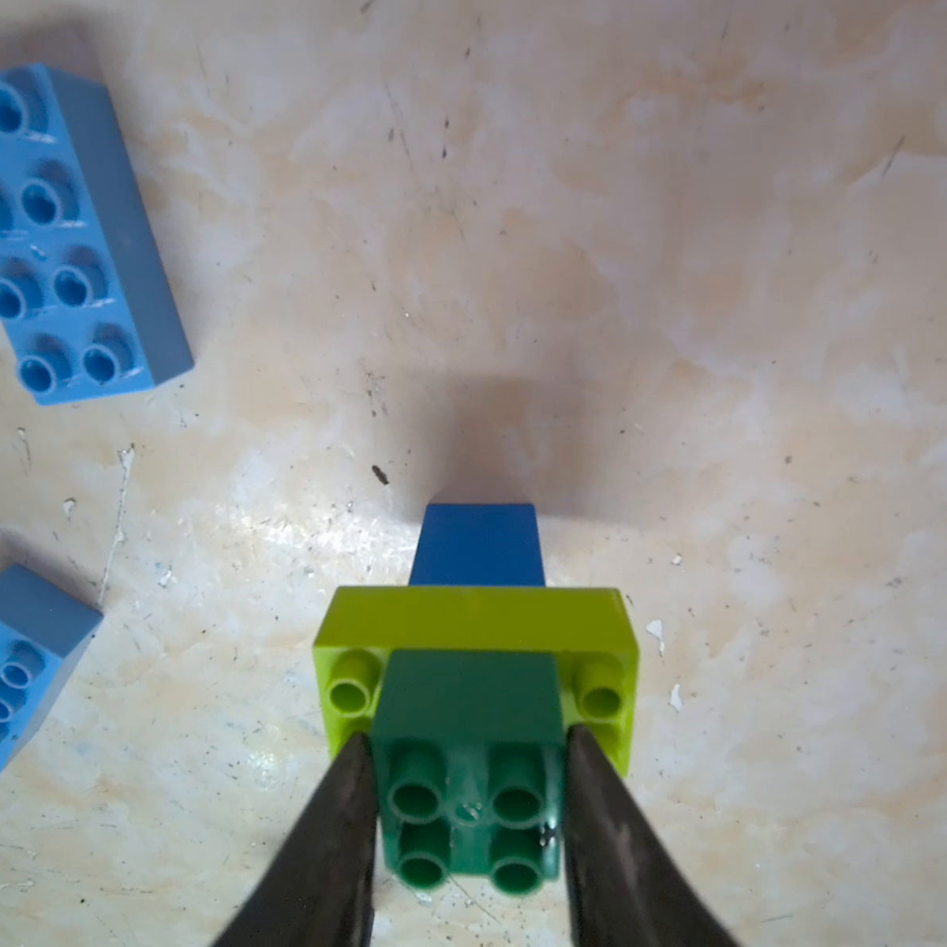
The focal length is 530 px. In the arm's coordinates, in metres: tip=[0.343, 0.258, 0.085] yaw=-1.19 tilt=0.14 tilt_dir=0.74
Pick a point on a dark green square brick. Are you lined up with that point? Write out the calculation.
Dark green square brick: pixel (470, 731)
Spot straight below the gripper: (469, 761)
Offset right in the image ≈ 0.001 m
Offset up in the image ≈ 0.013 m
Image right, in the arm's axes = (cos(yaw), sin(yaw)) = (cos(-1.19), sin(-1.19)) = (0.372, -0.928)
Image up, in the arm's axes = (-sin(yaw), cos(yaw)) = (0.928, 0.372)
Move = offset right × image right + offset up × image up = 0.001 × (0.372, -0.928) + 0.013 × (0.928, 0.372) = (0.012, 0.004) m
New position = tip + move = (0.343, 0.258) + (0.012, 0.004) = (0.355, 0.262) m
Length of the move = √(0.012² + 0.004²) = 0.013 m
Lined up (within 0.02 m)? 0.013 < 0.02, so yes
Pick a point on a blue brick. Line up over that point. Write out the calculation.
Blue brick: pixel (478, 545)
Spot straight below the gripper: (469, 761)
Offset right in the image ≈ 0.000 m
Offset up in the image ≈ 0.013 m
Image right, in the arm's axes = (cos(yaw), sin(yaw)) = (cos(-1.19), sin(-1.19)) = (0.372, -0.928)
Image up, in the arm's axes = (-sin(yaw), cos(yaw)) = (0.928, 0.372)
Move = offset right × image right + offset up × image up = 0.000 × (0.372, -0.928) + 0.013 × (0.928, 0.372) = (0.012, 0.005) m
New position = tip + move = (0.343, 0.258) + (0.012, 0.005) = (0.355, 0.263) m
Length of the move = √(0.012² + 0.005²) = 0.013 m
Lined up before the move (within 0.02 m)? 0.013 < 0.02, so yes
